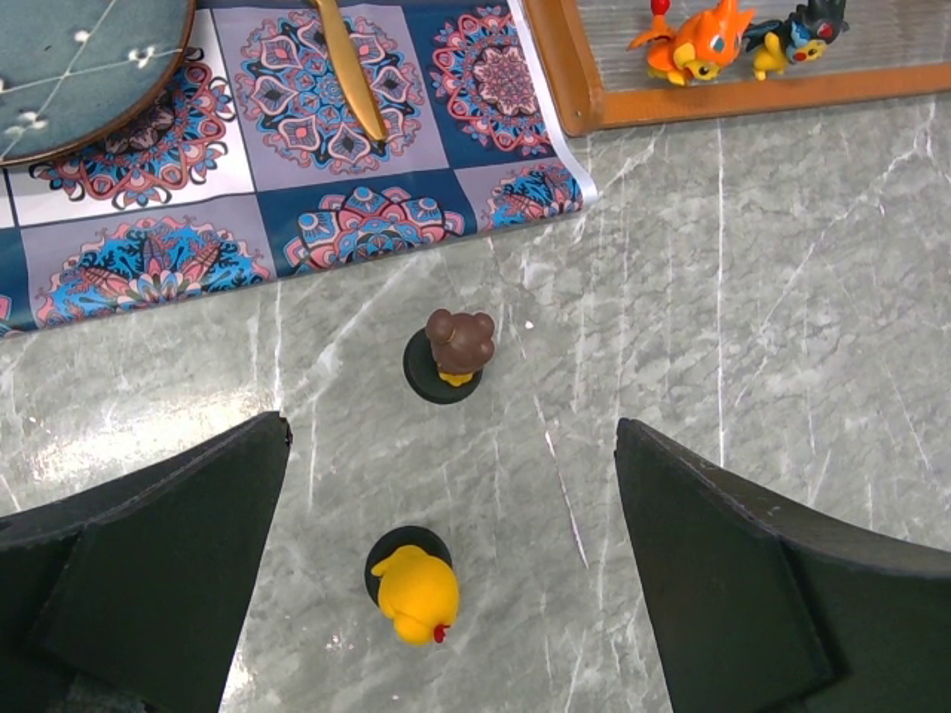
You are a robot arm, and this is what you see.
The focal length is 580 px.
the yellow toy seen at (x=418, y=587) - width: 0.037 m
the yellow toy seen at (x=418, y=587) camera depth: 0.260 m
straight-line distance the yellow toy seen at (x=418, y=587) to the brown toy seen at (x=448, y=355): 0.110 m
